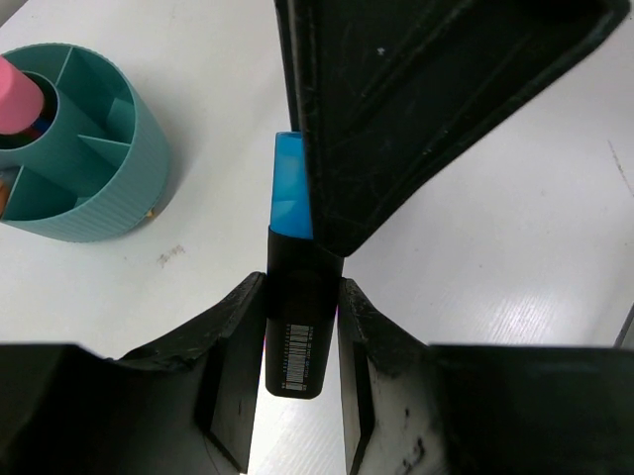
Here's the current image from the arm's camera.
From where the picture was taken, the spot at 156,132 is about 32.6 cm away.
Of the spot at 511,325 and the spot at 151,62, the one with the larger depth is the spot at 151,62.
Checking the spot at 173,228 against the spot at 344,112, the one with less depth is the spot at 344,112.
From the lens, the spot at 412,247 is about 36.8 cm away.
